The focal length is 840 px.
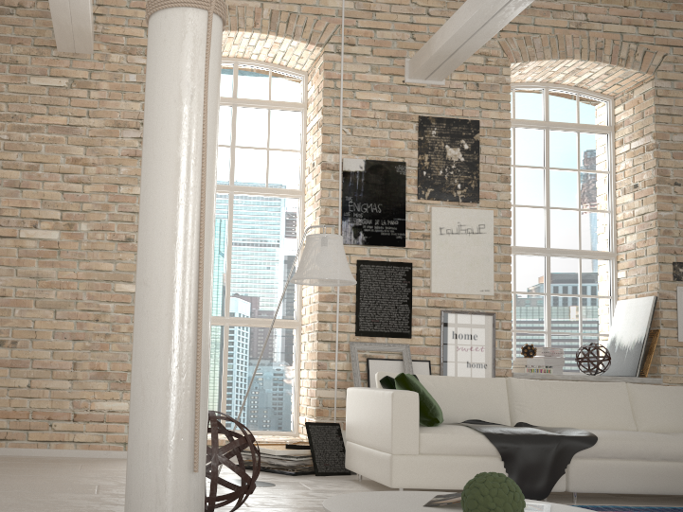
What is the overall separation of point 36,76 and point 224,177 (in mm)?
2006

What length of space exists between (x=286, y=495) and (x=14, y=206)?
11.5 ft

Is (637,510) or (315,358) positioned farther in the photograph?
(315,358)

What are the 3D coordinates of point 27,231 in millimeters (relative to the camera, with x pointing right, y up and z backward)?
(-2652, 213, -6891)

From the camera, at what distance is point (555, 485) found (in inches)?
219

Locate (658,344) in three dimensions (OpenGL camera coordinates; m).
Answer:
(2.89, -0.82, -8.30)

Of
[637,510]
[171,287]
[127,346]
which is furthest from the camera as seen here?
[127,346]

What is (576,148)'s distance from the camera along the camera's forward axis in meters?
9.13

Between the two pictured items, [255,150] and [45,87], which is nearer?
[45,87]

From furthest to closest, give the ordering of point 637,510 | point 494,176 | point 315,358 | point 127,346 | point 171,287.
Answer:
1. point 494,176
2. point 315,358
3. point 127,346
4. point 637,510
5. point 171,287

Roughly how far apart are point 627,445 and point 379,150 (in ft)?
11.0

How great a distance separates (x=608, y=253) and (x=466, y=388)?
3348mm

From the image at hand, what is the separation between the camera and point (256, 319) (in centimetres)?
800

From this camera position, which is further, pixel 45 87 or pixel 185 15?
pixel 45 87

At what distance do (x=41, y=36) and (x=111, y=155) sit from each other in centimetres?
123

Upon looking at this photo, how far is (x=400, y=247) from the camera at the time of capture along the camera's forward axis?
775 cm

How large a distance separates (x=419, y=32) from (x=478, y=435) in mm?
4135

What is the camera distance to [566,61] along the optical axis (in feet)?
27.8

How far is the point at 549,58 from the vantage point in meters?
8.39

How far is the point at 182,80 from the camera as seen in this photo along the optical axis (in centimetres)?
254

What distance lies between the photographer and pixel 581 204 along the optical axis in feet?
29.7

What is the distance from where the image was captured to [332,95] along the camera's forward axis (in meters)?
7.78

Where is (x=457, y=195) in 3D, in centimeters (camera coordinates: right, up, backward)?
(103, 55, -795)
